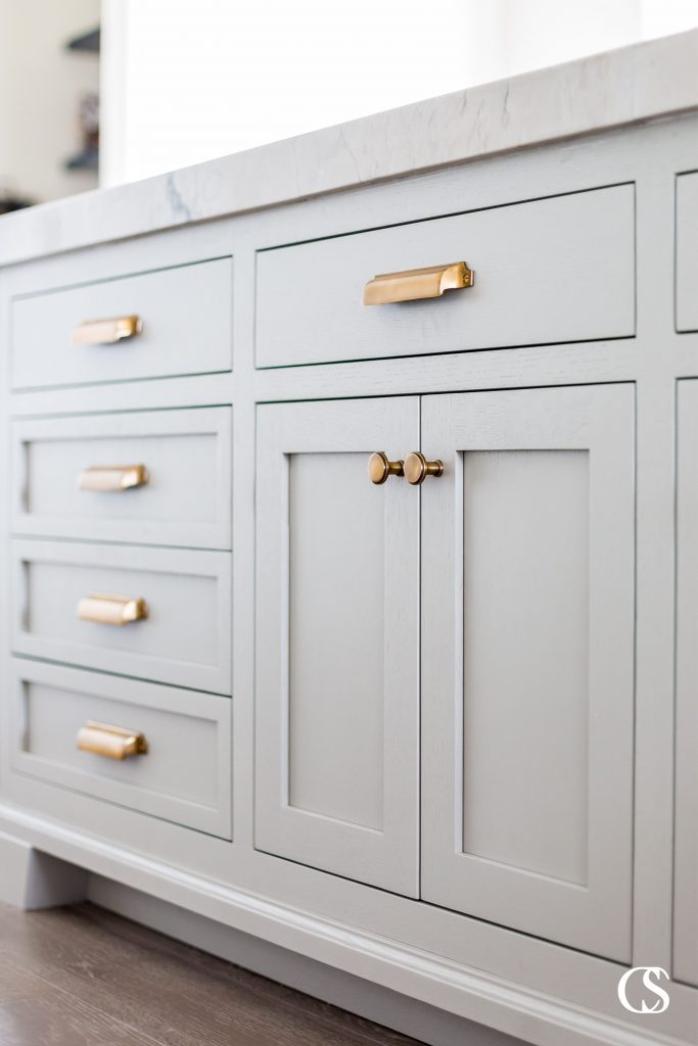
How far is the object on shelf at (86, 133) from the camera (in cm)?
267.6
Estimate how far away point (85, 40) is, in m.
2.656
